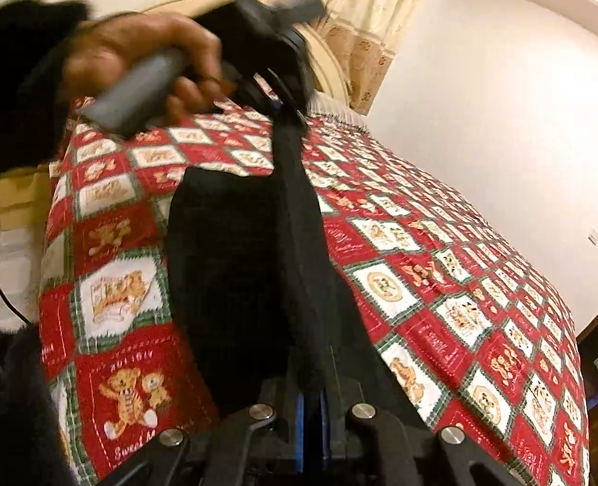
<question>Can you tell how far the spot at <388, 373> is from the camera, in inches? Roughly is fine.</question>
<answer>9</answer>
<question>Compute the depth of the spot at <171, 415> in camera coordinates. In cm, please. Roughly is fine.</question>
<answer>14</answer>
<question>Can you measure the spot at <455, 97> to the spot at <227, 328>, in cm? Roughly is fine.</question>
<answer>248</answer>
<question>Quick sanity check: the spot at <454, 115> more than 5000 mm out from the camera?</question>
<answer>No.</answer>
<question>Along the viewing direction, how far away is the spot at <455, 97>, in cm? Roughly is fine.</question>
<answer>189</answer>
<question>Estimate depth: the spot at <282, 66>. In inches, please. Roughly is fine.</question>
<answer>8</answer>
